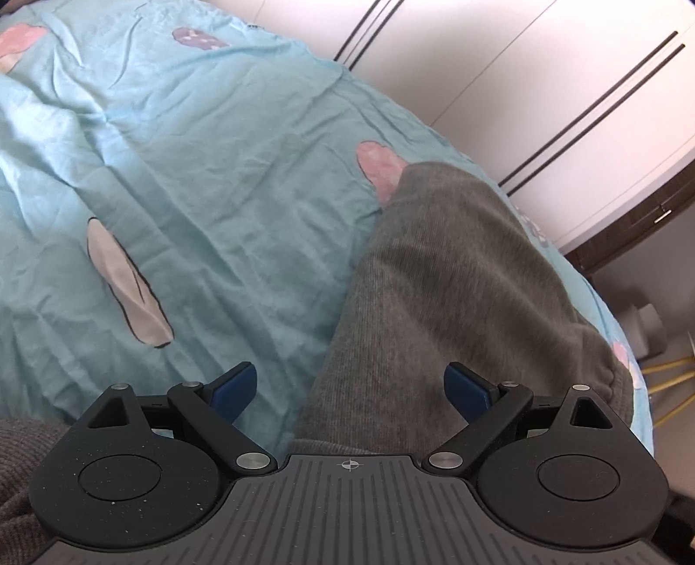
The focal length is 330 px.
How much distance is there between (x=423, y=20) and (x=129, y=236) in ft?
3.609

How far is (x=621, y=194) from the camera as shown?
3.134 feet

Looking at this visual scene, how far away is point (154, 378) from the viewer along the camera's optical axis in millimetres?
127

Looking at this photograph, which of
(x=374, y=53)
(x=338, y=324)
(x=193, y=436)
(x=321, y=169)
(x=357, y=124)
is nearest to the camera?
(x=193, y=436)

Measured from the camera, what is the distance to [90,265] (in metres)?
0.131

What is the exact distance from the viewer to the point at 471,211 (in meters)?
0.224

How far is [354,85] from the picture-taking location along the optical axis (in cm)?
38.0

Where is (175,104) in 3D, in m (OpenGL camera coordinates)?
(-0.142, 0.147, -0.212)

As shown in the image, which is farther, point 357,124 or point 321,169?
point 357,124

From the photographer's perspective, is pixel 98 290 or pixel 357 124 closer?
pixel 98 290

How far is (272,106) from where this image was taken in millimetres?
263

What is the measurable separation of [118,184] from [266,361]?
0.143 metres

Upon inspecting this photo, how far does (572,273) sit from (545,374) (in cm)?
40.1

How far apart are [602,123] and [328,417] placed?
51.70 inches

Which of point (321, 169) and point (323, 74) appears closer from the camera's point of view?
point (321, 169)

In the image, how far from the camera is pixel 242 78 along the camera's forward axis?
0.267 meters

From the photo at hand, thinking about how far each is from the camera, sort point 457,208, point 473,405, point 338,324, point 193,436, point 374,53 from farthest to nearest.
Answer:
point 374,53 > point 457,208 > point 338,324 > point 473,405 > point 193,436

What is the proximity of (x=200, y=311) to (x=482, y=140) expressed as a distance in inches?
46.80

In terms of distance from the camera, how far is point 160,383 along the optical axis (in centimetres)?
12.8

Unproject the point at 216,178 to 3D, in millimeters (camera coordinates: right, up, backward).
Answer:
(-86, 69, -196)

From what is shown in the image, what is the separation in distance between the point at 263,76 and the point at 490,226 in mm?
268

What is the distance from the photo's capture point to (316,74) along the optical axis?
1.133 feet

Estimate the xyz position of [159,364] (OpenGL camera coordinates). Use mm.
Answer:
(-88, -38, -131)
